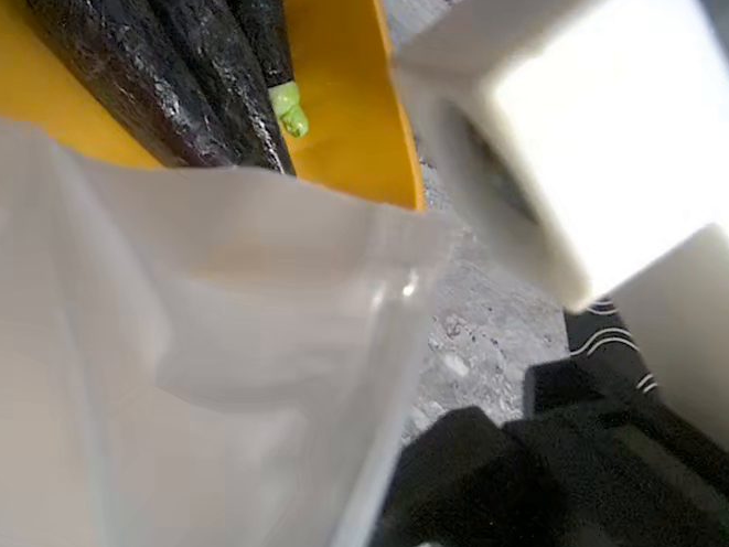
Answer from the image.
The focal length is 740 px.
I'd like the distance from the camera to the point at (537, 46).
8.4 cm

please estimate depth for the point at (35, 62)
30.5 cm

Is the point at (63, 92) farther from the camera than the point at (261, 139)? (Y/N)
N

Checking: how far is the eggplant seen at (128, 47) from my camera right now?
30.8 cm

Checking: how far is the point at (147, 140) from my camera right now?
33.7 cm

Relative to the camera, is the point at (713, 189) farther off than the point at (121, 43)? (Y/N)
N

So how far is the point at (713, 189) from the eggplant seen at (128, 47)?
26.6 cm

